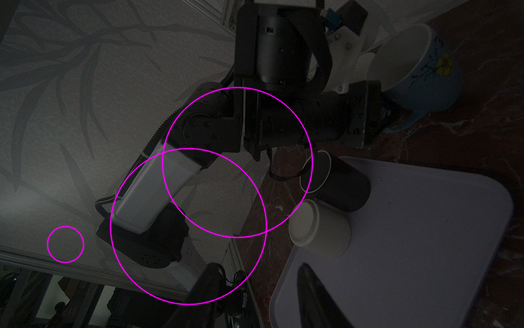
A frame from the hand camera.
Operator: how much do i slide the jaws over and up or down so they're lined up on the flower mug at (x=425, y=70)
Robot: 20.1 centimeters to the right, 8.3 centimeters up
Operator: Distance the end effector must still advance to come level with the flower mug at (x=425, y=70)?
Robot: about 17.3 centimeters
